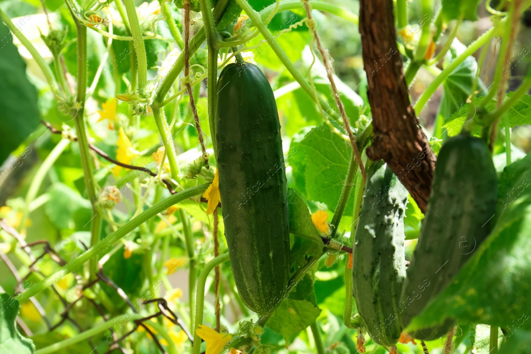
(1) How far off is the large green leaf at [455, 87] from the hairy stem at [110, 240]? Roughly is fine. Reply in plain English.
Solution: A straight line from the hairy stem at [110, 240] to the large green leaf at [455, 87] would be 0.25 meters long.
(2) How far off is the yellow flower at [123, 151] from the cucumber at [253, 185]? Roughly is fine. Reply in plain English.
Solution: A straight line from the cucumber at [253, 185] to the yellow flower at [123, 151] would be 0.15 meters long.
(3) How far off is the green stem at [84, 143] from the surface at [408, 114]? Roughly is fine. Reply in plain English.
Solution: A straight line from the surface at [408, 114] to the green stem at [84, 143] would be 0.23 meters long.
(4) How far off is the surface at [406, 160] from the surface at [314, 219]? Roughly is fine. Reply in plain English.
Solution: A straight line from the surface at [314, 219] to the surface at [406, 160] would be 0.08 meters long.
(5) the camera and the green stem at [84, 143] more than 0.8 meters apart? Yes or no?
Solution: no
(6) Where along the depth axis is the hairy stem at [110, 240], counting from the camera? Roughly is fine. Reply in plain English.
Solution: In this image, the depth of the hairy stem at [110, 240] is roughly 0.39 meters.
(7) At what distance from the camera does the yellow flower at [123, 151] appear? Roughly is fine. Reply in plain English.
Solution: The distance from the camera to the yellow flower at [123, 151] is 0.48 meters.
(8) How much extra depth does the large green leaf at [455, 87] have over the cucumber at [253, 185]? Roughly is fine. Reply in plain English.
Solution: The distance from the camera to the large green leaf at [455, 87] exceeds that to the cucumber at [253, 185] by 0.11 meters.
